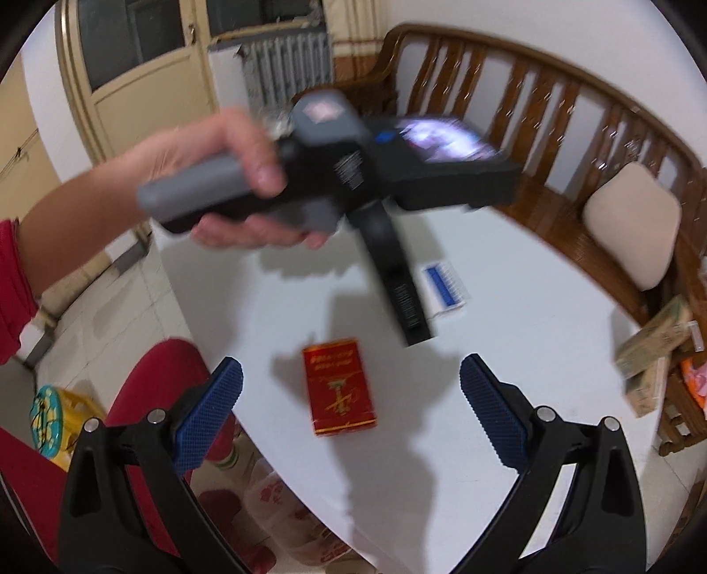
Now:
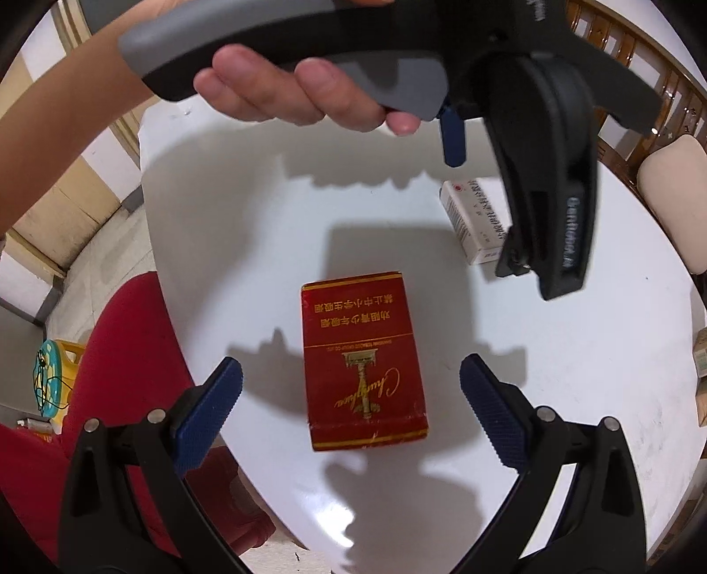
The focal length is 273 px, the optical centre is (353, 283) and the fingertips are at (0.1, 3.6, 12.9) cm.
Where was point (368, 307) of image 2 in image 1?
[339, 358]
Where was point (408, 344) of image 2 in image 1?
[361, 376]
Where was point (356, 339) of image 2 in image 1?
[334, 374]
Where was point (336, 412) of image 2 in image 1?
[326, 412]
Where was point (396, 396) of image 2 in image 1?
[357, 402]
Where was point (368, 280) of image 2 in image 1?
[339, 344]
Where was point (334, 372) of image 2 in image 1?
[324, 392]
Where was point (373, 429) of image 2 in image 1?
[346, 420]
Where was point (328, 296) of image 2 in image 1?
[318, 353]
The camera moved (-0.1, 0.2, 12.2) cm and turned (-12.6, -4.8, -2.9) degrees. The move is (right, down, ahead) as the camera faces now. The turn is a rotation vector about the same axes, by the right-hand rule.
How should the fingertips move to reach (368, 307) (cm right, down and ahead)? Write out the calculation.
Match in image 1: (339, 358)
Lens distortion: too large to triangulate
Depth by eye ≈ 13.5 cm
Right of the camera = (x − centre x) × depth / focal length = (368 − 353) × 13.5 / 273 = 0.7 cm
Down from the camera = (y − centre y) × depth / focal length = (307 − 283) × 13.5 / 273 = 1.2 cm
Offset = (right, down, depth) − fingertips = (0.7, 1.2, 13.5) − (0.1, 3.6, 12.9) = (0.6, -2.4, 0.6) cm
Between the fingers? no
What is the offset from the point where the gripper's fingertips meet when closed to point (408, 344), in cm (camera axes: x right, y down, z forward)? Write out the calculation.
Match in image 1: (361, 376)
Lens distortion: too large to triangulate
Depth by eye ≈ 12.6 cm
Right of the camera = (x − centre x) × depth / focal length = (408 − 353) × 12.6 / 273 = 2.5 cm
Down from the camera = (y − centre y) × depth / focal length = (344 − 283) × 12.6 / 273 = 2.8 cm
Offset = (right, down, depth) − fingertips = (2.5, 2.8, 12.6) − (0.1, 3.6, 12.9) = (2.4, -0.8, -0.3) cm
Between the fingers? maybe
